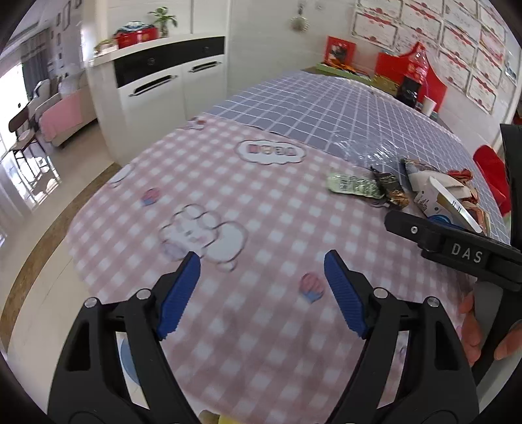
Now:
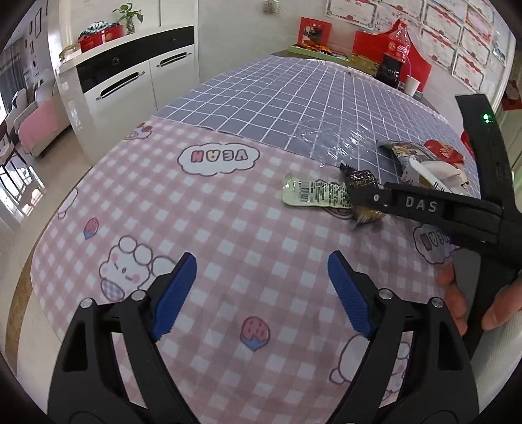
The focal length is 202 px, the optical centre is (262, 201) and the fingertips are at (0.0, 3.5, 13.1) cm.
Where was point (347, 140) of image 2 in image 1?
[373, 149]
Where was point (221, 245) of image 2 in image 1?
[281, 216]
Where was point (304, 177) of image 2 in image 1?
[342, 173]
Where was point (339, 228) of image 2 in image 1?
[371, 213]
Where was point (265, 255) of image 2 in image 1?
[317, 226]
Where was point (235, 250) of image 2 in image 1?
[293, 220]
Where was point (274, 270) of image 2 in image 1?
[325, 238]
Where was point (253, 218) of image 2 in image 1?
[306, 198]
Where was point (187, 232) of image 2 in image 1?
[251, 205]
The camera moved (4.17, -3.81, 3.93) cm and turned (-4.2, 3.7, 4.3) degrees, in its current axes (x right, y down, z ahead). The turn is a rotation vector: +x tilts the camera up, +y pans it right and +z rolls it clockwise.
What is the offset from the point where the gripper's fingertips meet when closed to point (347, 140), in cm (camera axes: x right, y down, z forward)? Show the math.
Match in image 1: (373, 149)
Lens distortion: too large to triangulate
Estimated depth ≈ 28.5 cm
Right of the camera ≈ 13.3 cm
Down from the camera ≈ -9.6 cm
Offset = (right, down, depth) − fingertips = (13.3, -9.6, 28.5) − (0.0, 3.5, 13.1) = (13.3, -13.1, 15.4) cm
Between the fingers? no
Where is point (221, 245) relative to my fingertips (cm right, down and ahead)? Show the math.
Match in image 1: (281, 216)
Lens distortion: small
Corrected for the turn = (281, 216) rotated by (4.2, -3.7, -4.3) degrees = (268, 200)
Disparity in x = 268 − 221 = 47 px
Pixels from centre = 268 − 262 = 6 px
Depth = (focal length × move right − pixels from centre × move ahead) / disparity = (202 × 4.17 − 6 × 3.93) / 47 = (842.34 − 23.58) / 47 = 818.76 / 47 = 17.4 cm
Right of the camera ≈ -3.7 cm
Down from the camera ≈ 3.9 cm
Offset = (right, down, depth) − fingertips = (-3.7, 3.9, 17.4) − (0.0, 3.5, 13.1) = (-3.7, 0.4, 4.3) cm
Between the fingers? no
